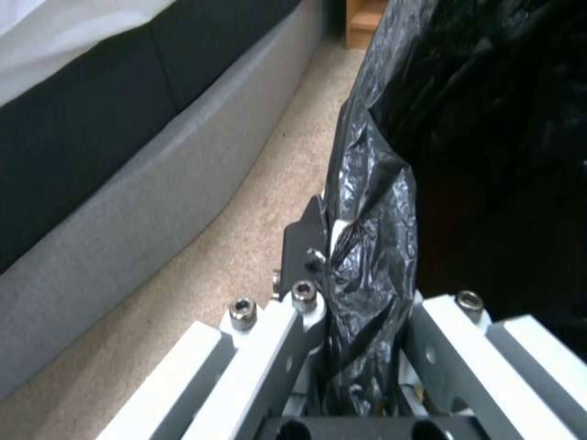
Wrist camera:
Q: Is the spot at (126,265) located more distant from the camera compared to the spot at (337,41)? Write 1 for yes and 0 for no.
A: 0
Q: Guess how far the spot at (252,142) is from the lens. I need it in metres.
A: Roughly 0.709 m.
Q: In the actual world, the spot at (126,265) is how far from the spot at (91,311) in metres?
A: Roughly 0.084 m.
Q: Checking: how far is the spot at (117,204) from the spot at (137,148) in metres?
A: Roughly 0.073 m.
Q: What is the distance between the spot at (337,41) and the spot at (112,98), measured point to point in metres?
A: Roughly 0.870 m.
Q: Are the camera and the spot at (91,311) more than 1 m apart? Write 1 for yes and 0 for no.
A: 0
Q: Checking: how far is the spot at (117,204) from my camera right now in metres?
A: Roughly 0.464 m.
